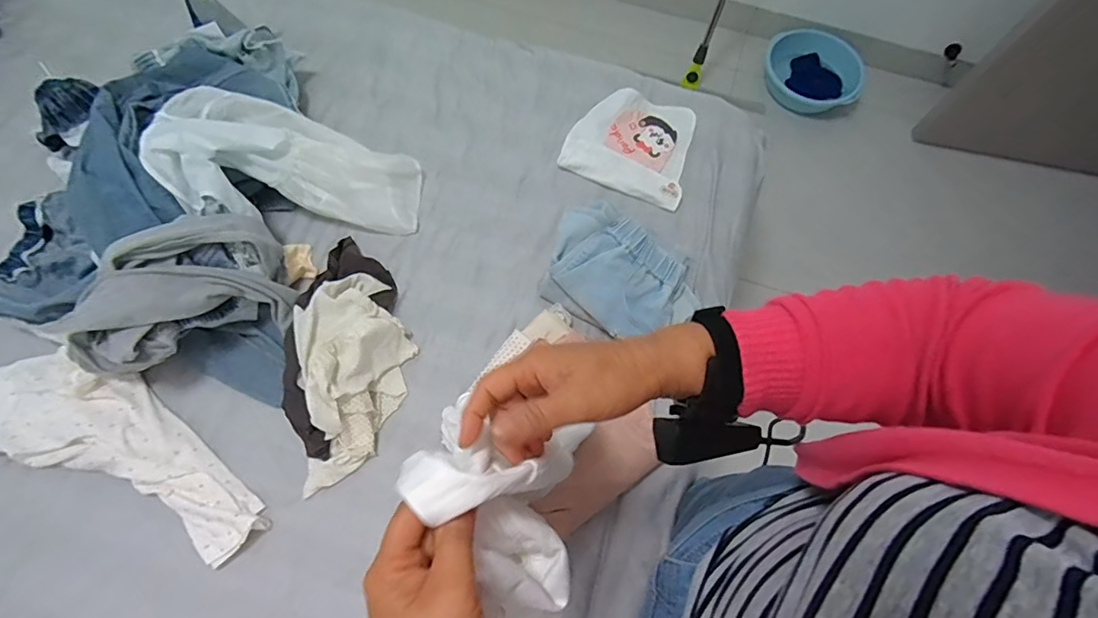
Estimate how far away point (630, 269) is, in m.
0.760
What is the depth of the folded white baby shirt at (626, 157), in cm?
92.2
